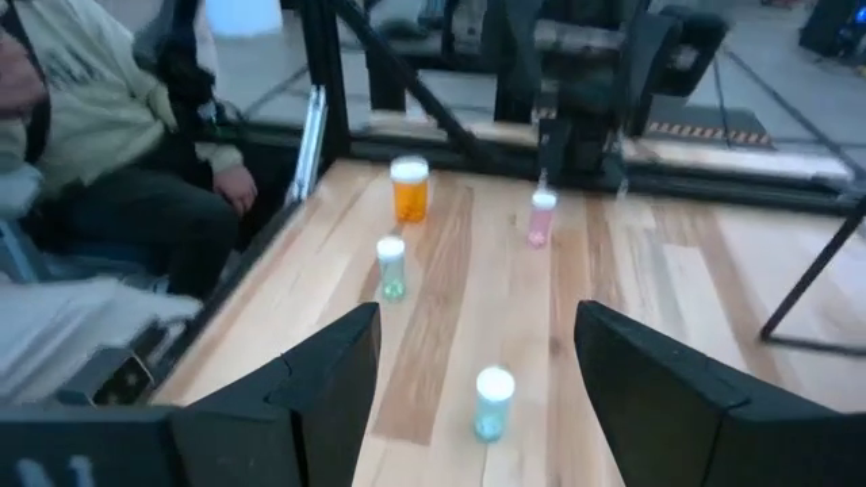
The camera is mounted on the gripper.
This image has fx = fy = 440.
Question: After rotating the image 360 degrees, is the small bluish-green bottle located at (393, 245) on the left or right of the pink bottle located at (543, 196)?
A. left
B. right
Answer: A. left

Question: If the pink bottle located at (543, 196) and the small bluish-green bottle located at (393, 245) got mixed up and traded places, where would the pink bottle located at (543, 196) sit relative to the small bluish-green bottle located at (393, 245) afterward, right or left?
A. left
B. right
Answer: A. left

